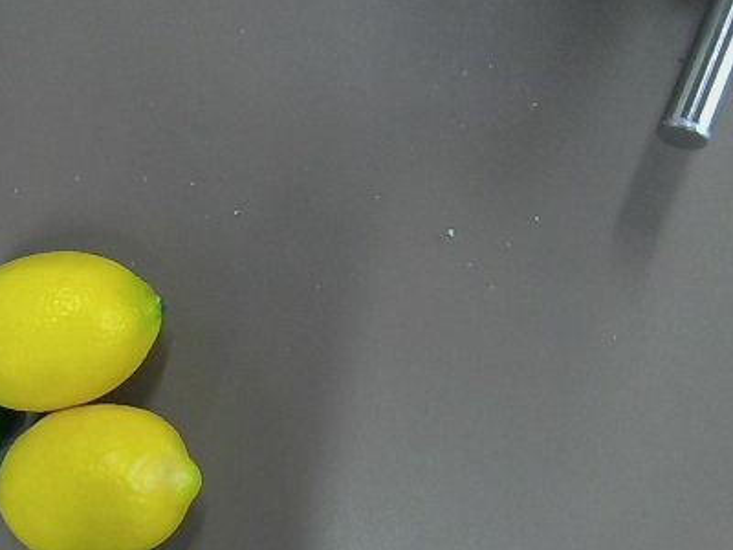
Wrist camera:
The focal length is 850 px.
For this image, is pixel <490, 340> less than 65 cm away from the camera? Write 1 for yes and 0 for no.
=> 1
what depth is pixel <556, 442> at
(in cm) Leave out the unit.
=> 37.3
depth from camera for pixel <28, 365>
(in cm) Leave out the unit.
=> 32.9
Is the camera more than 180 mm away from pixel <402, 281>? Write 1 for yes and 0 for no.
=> 1
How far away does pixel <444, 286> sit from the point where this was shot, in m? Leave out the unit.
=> 0.379
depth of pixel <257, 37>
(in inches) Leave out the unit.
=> 15.3
